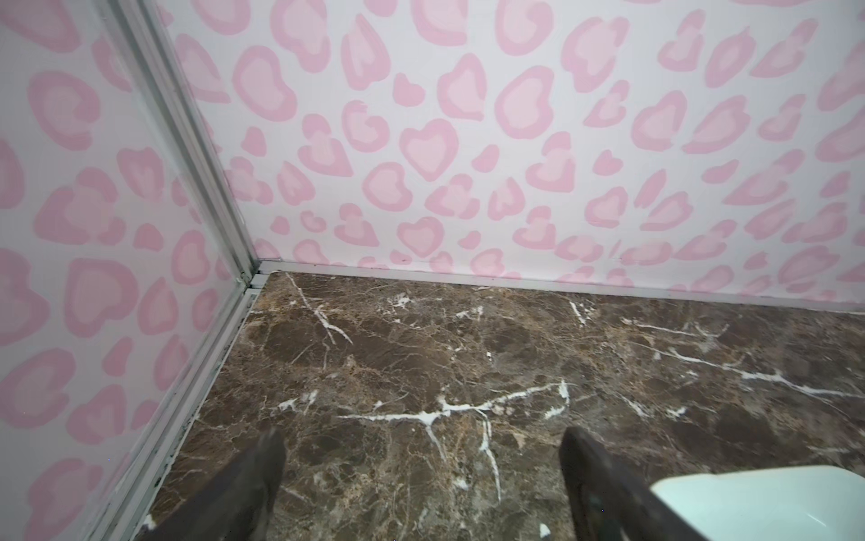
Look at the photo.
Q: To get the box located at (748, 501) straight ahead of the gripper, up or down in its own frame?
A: down
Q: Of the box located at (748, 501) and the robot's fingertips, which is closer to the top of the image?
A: the robot's fingertips
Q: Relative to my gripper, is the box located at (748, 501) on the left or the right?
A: right
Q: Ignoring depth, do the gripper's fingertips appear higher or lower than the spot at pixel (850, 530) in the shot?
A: higher
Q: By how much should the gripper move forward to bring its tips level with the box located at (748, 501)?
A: approx. 10.7 cm
